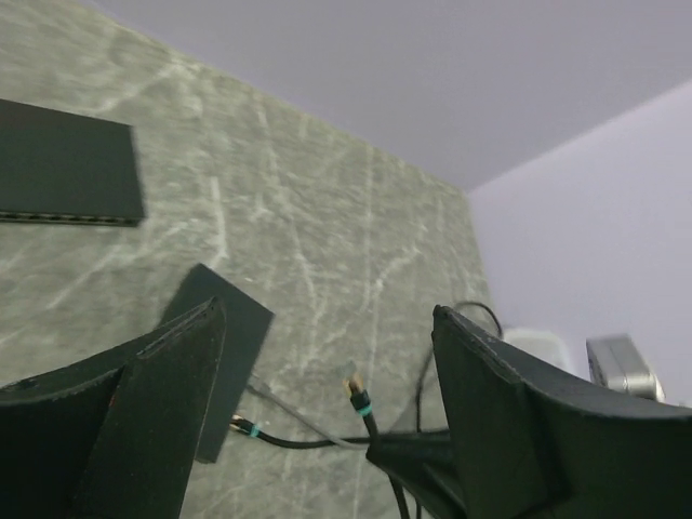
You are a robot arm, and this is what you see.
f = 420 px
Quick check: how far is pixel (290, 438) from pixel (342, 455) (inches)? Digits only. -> 3.1
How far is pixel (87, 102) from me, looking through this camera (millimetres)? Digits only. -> 420
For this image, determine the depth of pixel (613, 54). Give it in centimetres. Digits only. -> 65.2
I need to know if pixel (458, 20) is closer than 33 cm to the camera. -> No
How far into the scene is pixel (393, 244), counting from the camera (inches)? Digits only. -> 28.1
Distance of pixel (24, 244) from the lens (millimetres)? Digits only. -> 341
